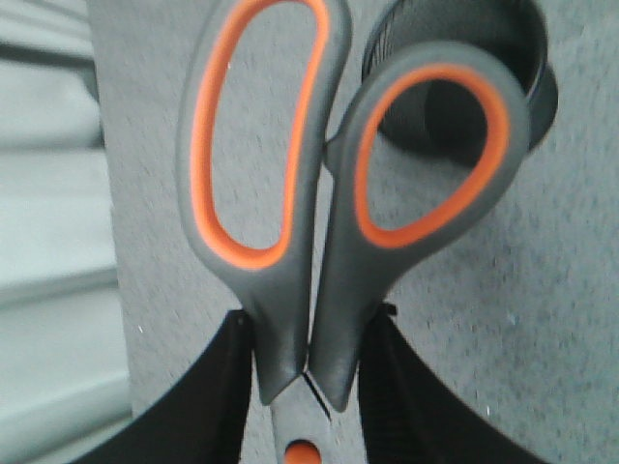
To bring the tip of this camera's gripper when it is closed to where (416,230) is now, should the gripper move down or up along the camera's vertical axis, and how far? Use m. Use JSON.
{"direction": "up", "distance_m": 0.029}

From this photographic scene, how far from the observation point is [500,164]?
10.7 cm

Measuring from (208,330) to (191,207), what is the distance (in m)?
0.347

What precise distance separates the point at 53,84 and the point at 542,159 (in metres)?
0.502

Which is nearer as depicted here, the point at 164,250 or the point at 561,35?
the point at 561,35

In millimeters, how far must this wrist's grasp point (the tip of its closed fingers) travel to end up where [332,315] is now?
10

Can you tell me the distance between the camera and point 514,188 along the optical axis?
30.4cm

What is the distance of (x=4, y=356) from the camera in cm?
40.5

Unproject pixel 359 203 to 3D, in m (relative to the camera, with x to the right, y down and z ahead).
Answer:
(0.011, -0.002, 0.109)

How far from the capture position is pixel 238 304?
0.424m

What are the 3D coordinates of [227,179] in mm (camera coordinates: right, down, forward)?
(-75, -30, 433)

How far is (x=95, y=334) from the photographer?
478mm

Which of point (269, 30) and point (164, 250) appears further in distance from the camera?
point (164, 250)

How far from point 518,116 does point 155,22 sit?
467 mm

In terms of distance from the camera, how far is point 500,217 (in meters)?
0.308

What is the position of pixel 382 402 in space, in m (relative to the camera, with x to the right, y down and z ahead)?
(0.013, 0.035, 0.088)

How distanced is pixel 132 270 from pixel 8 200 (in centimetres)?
12.9

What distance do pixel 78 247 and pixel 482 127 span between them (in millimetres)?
406

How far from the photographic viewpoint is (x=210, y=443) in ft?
0.209

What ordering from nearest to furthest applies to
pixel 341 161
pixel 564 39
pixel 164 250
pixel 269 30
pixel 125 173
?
pixel 341 161 < pixel 564 39 < pixel 269 30 < pixel 164 250 < pixel 125 173

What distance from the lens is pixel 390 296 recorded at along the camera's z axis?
0.345 metres

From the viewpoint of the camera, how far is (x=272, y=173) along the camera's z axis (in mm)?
406

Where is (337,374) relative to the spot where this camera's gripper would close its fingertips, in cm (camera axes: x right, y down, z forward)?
(0.7, 0.7, 0.2)

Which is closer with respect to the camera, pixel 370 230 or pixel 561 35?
pixel 370 230

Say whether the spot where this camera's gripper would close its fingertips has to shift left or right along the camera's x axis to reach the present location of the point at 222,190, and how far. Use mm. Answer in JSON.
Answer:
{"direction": "left", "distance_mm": 79}

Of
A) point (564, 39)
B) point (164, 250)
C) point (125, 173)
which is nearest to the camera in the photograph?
point (564, 39)

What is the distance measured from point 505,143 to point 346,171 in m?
0.035
